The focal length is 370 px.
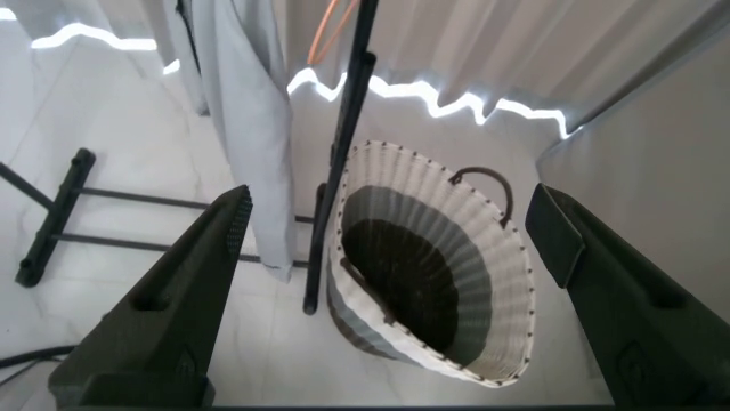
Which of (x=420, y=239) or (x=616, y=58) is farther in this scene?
(x=616, y=58)

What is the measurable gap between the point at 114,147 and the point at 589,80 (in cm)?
163.6

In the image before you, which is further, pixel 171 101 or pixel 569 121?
pixel 569 121

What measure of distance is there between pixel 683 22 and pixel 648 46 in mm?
98

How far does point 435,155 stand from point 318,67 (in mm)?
520

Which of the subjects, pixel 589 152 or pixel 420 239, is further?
pixel 589 152

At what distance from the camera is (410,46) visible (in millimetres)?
1253

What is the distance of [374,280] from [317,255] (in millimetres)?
184

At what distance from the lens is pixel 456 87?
4.468 ft

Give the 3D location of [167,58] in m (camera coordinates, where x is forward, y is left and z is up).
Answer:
(1.279, 0.672, 0.510)

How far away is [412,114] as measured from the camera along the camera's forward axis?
1397mm

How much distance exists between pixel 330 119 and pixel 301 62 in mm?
218

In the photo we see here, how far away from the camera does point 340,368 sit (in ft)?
3.25

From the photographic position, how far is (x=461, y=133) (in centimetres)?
140.6

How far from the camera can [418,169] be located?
827mm

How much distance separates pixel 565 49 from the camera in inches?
48.15

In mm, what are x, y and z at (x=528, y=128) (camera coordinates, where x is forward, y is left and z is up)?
(1483, -677, 311)

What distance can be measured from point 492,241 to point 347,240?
37.6cm

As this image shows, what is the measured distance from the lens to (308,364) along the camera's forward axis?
979 mm

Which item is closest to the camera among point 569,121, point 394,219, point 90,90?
point 394,219

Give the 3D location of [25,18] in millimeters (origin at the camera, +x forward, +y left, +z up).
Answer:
(1167, 1056, 590)

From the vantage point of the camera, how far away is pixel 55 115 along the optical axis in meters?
1.14

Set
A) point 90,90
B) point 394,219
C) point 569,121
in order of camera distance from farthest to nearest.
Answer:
point 569,121, point 90,90, point 394,219
